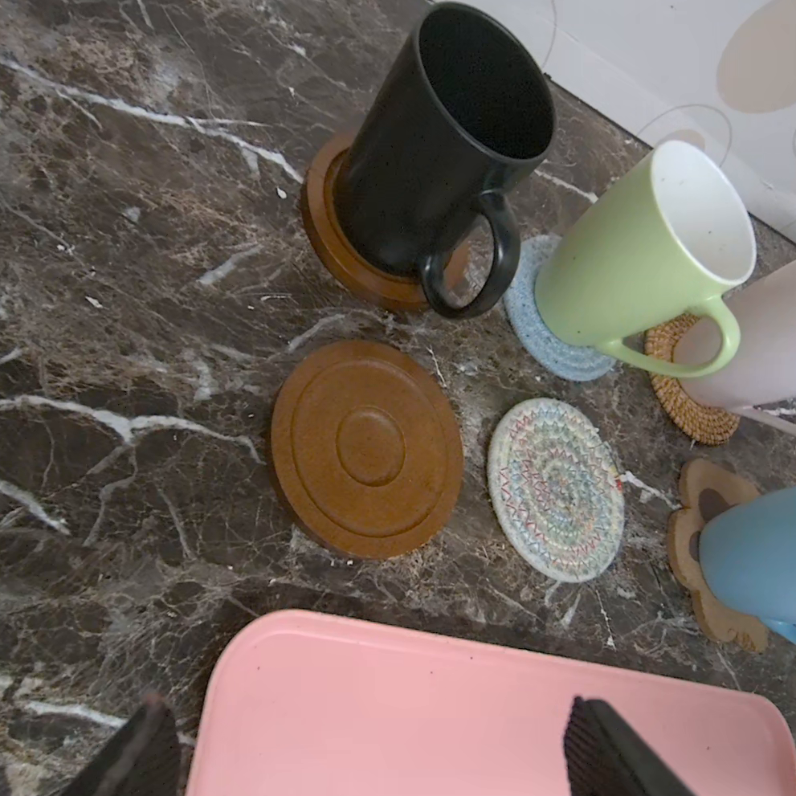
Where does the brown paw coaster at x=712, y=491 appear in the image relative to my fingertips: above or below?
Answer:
above
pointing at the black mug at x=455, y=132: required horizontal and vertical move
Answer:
0.036 m right; 0.089 m up
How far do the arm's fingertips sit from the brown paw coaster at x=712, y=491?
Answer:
0.395 m
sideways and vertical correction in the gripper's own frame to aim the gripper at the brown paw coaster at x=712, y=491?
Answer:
0.253 m right; 0.131 m down
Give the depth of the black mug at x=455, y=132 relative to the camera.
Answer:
0.230 m
